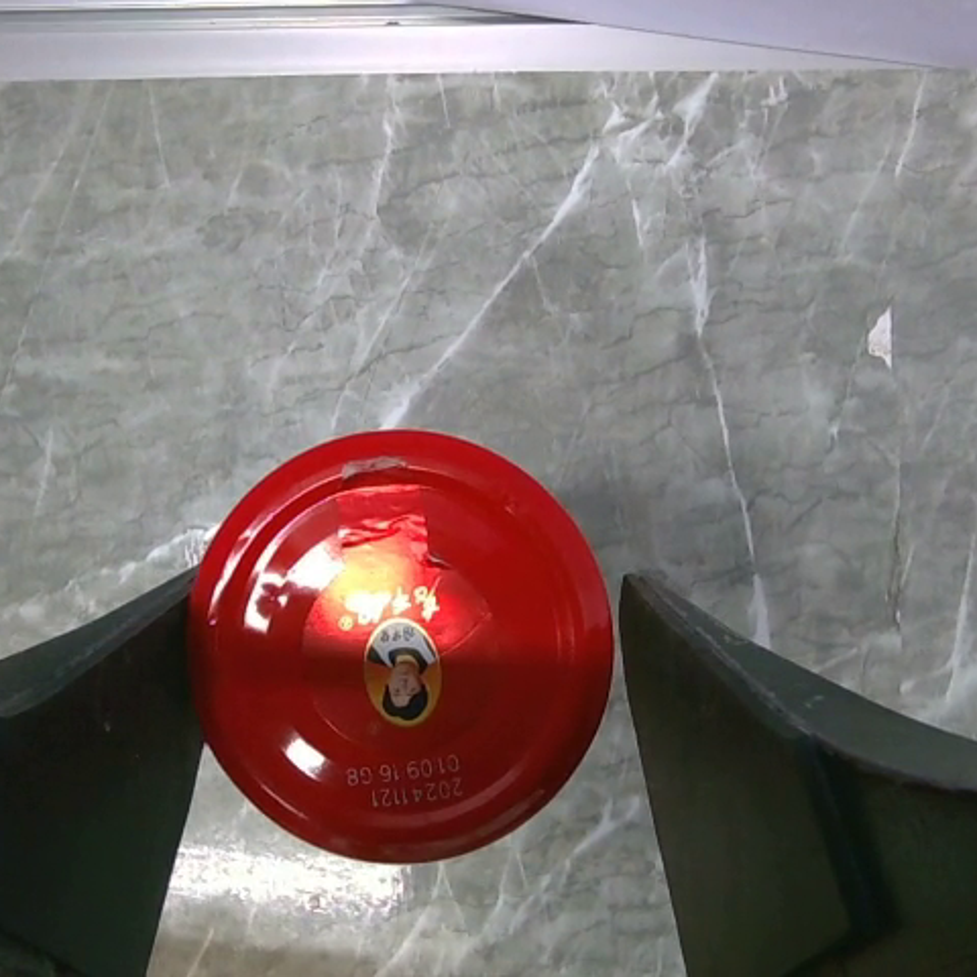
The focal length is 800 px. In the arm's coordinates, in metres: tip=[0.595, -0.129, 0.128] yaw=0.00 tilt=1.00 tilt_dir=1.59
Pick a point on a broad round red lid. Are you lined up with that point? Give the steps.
Broad round red lid: at (404, 631)
Going straight down, the gripper lands at: (425, 588)
Gap right in the picture ~ -0.001 m
Gap up in the picture ~ -0.007 m
Picture right, in the arm's axes = (cos(yaw), sin(yaw)) = (cos(0.00), sin(0.00)) = (1.000, 0.000)
Picture up, in the arm's axes = (-sin(yaw), cos(yaw)) = (0.000, 1.000)
Move = gap right * picture right + gap up * picture up = -0.001 * (1.000, 0.000) + (-0.007) * (0.000, 1.000) = (-0.001, -0.007) m
New position = tip + move = (0.595, -0.129) + (-0.001, -0.007) = (0.594, -0.136) m
Length of the move = sqrt((-0.001)**2 + (-0.007)**2) = 0.007 m
Lined up (within 0.02 m)? 0.007 < 0.02, so yes
